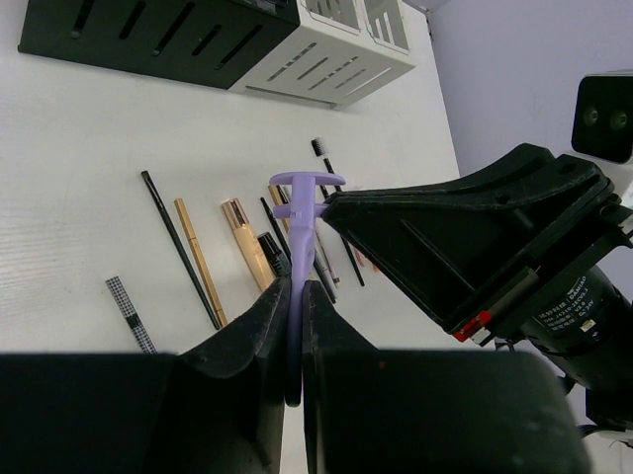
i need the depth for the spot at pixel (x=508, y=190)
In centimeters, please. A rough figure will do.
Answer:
18 cm.
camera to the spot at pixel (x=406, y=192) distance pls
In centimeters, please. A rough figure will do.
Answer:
19 cm.
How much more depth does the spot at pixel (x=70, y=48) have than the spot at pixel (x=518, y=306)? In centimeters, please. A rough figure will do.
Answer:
13 cm.
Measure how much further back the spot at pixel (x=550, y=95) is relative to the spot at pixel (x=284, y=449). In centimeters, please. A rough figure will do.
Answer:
30 cm.
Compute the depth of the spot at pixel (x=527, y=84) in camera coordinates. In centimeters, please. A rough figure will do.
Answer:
72 cm.
